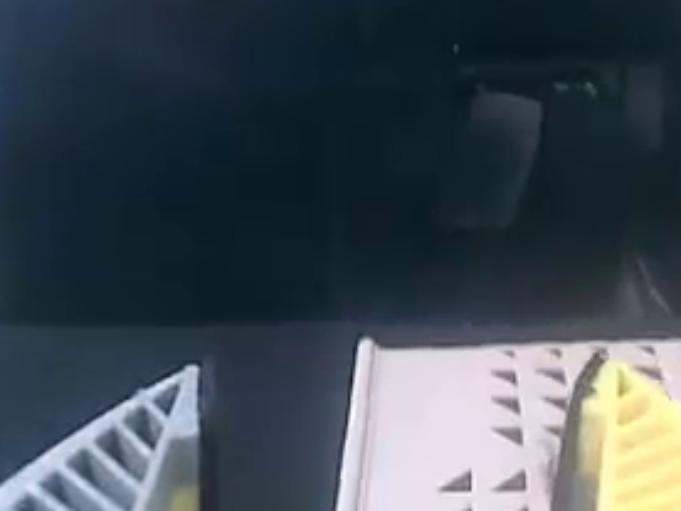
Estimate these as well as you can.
Which lies at a shorter distance from the camera: pixel <243, 127> or pixel <344, 361>? Answer: pixel <344, 361>
Give me the depth of pixel <265, 438>. Answer: 47.5 centimetres, roughly.
Distance between pixel <265, 438> and pixel <243, 127> please Answer: 27.2 centimetres
From where this photo was taken, how far away is pixel <72, 38>? Answer: Around 66.9 centimetres.
Is pixel <70, 48> at less than 47 centimetres from the camera? Answer: no
depth of pixel <23, 235> Answer: Somewhere near 74.8 centimetres.
